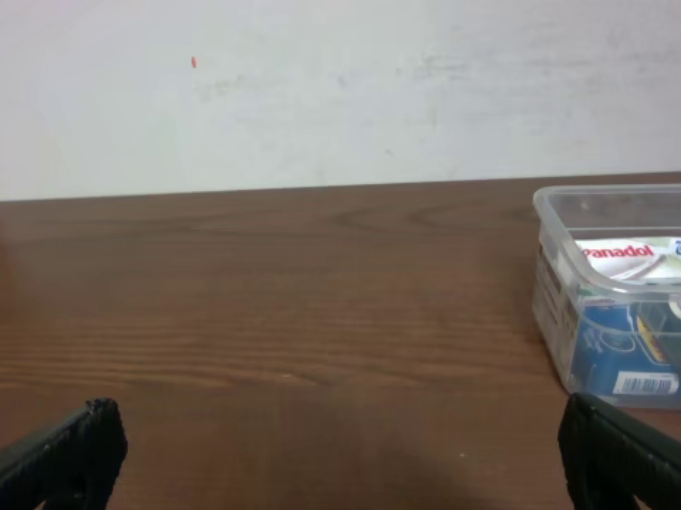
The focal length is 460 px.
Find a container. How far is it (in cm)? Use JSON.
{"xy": [663, 330], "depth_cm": 25.5}
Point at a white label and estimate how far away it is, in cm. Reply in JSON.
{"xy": [637, 383], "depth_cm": 27.9}
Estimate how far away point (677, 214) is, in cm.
33.2
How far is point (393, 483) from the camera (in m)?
0.255
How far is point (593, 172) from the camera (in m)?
0.591
